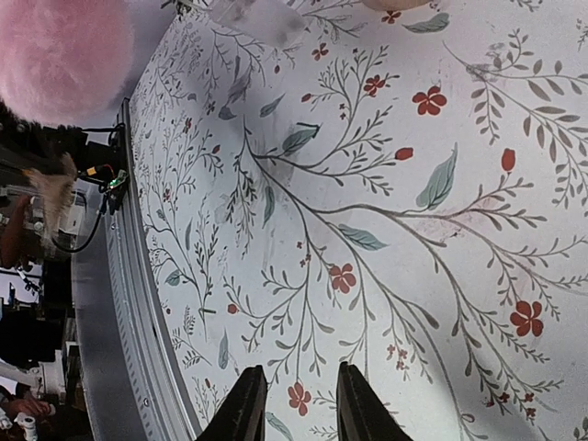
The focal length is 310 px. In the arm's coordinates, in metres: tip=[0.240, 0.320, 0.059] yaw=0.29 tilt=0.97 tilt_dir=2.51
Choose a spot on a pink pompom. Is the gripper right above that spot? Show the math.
Pink pompom: pixel (66, 50)
Where the gripper would land: (376, 354)
Error right in the image ≈ -0.001 m
Error up in the image ≈ 0.083 m
Image right, in the arm's axes = (cos(yaw), sin(yaw)) = (cos(0.29), sin(0.29)) = (0.958, 0.286)
Image up, in the arm's axes = (-sin(yaw), cos(yaw)) = (-0.286, 0.958)
Move = error right * image right + error up * image up = -0.001 * (0.958, 0.286) + 0.083 * (-0.286, 0.958) = (-0.025, 0.079) m
New position = tip + move = (0.240, 0.320) + (-0.025, 0.079) = (0.215, 0.399) m
Distance to move = sqrt((-0.025)^2 + 0.079^2) = 0.083 m
Lined up (within 0.02 m)? 0.083 >= 0.02, so no
